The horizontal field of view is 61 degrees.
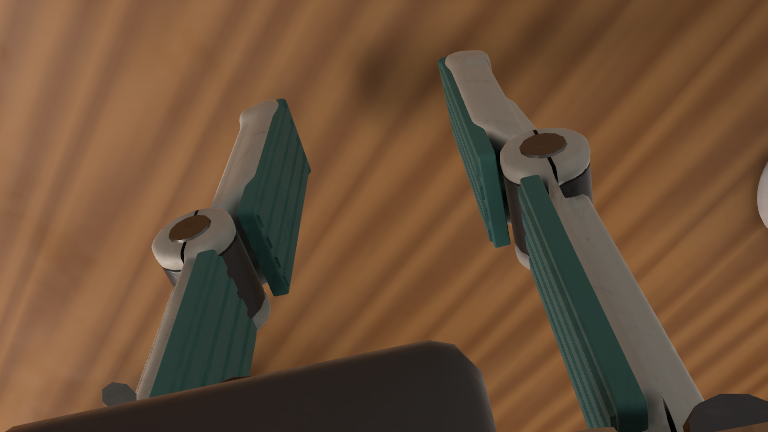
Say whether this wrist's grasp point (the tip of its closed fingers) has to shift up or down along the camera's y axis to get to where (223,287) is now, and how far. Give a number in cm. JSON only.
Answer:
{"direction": "down", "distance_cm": 3.2}

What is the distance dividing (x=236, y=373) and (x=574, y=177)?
2.87 inches

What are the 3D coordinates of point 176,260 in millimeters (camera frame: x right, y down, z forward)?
(-40, 9, 126)

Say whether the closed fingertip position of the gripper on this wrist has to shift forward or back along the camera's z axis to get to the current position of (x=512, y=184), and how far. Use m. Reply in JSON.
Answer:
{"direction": "back", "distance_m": 0.047}

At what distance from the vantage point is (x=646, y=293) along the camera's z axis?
0.265 meters

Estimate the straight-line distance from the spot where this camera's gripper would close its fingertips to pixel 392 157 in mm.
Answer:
55

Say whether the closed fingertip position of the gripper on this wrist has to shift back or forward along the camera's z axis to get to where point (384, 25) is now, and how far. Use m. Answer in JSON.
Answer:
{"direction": "forward", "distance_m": 0.030}

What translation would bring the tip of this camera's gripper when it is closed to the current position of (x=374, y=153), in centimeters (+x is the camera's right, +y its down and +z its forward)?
(0.0, -0.3, 5.4)

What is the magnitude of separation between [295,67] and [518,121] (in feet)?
0.304

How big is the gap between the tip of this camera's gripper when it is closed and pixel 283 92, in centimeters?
5.5

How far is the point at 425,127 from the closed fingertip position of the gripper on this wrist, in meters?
0.053

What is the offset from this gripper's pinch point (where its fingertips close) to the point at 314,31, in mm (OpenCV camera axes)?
(-19, -39, 30)

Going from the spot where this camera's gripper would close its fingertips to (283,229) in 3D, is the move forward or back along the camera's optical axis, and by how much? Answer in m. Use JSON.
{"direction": "back", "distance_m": 0.020}

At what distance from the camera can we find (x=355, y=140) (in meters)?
0.223

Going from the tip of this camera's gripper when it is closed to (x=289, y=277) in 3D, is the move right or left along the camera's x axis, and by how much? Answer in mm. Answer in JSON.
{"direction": "left", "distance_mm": 19}

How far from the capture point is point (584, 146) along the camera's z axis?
0.401 feet

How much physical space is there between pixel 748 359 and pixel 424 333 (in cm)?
14.6

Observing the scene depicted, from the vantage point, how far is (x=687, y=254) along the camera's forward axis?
10.03 inches

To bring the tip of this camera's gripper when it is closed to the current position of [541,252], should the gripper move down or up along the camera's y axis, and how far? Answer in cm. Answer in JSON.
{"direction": "down", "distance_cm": 2.4}

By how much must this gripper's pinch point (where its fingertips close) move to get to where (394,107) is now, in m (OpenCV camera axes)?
(0.006, -0.018, 0.045)
